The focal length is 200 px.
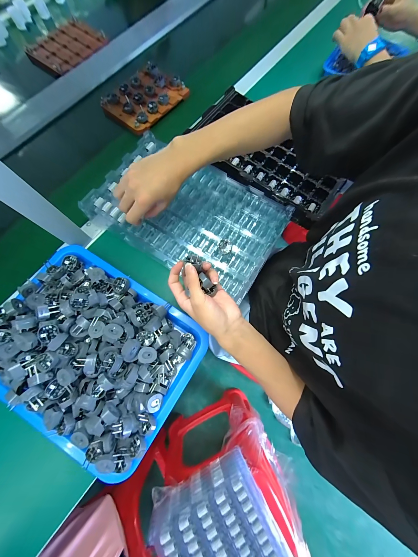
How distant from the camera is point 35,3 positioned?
0.619 meters

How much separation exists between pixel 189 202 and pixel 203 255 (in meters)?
0.124

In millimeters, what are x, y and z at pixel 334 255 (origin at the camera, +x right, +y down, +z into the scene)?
(145, -27, 237)

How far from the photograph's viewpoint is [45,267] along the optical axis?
36.7cm

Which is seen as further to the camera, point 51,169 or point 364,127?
point 51,169

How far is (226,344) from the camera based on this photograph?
11.98 inches

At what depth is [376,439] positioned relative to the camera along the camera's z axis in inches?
6.75

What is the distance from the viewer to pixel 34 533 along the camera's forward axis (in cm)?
41.4

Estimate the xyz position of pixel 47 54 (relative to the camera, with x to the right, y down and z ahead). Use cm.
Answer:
(-46.1, -63.9, 58.3)

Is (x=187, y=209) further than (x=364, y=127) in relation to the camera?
Yes

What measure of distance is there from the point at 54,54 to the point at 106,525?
1.254 meters

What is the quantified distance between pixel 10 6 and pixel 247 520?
1486mm

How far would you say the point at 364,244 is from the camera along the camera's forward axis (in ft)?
0.649

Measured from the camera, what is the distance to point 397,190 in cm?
19.1

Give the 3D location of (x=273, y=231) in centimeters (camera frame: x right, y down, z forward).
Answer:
(12.9, -9.4, 41.2)

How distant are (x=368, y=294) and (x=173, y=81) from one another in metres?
0.700

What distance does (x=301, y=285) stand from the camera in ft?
0.951

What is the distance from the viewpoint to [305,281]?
0.274m

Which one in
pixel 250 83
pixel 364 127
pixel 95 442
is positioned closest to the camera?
pixel 364 127

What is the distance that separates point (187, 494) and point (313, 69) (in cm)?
122.9

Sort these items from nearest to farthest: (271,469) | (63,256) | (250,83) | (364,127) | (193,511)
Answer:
(364,127)
(63,256)
(193,511)
(250,83)
(271,469)

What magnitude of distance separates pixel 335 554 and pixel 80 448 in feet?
4.144

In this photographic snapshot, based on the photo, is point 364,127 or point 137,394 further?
point 137,394
